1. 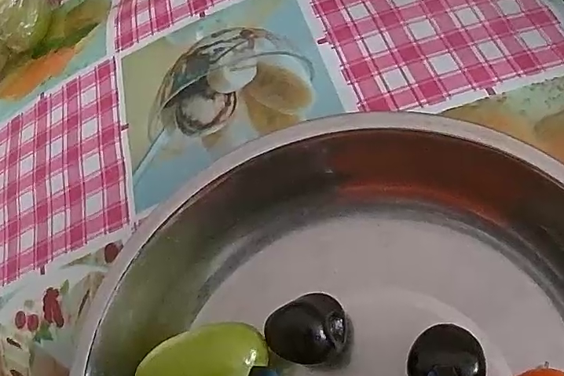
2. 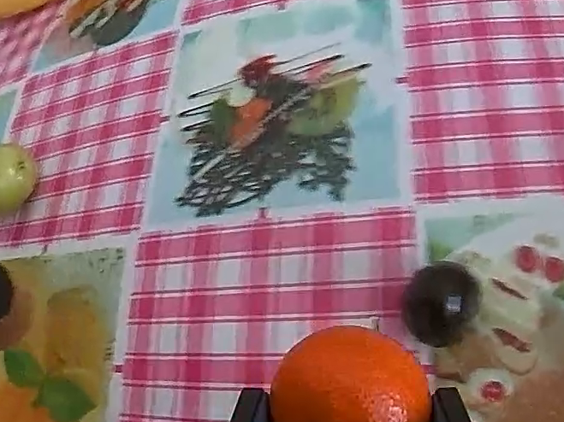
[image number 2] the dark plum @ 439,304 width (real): 2.4cm
